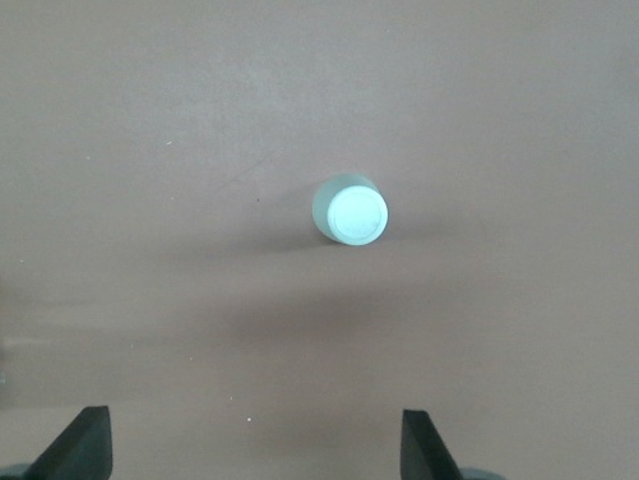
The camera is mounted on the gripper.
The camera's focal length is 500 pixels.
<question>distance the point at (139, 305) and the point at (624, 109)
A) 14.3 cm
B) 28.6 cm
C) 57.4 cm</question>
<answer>C</answer>
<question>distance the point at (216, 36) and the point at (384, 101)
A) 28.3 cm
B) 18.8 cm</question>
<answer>B</answer>
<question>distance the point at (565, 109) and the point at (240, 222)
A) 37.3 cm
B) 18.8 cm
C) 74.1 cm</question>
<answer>A</answer>
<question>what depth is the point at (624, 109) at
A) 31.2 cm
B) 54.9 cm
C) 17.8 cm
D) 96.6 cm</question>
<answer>B</answer>
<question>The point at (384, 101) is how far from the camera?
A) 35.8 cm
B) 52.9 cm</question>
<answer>B</answer>
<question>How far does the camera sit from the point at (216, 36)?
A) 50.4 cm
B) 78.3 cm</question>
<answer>A</answer>
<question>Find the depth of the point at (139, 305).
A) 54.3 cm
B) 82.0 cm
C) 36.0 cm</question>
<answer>A</answer>
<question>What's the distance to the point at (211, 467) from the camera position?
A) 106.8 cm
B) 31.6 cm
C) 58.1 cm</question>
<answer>C</answer>
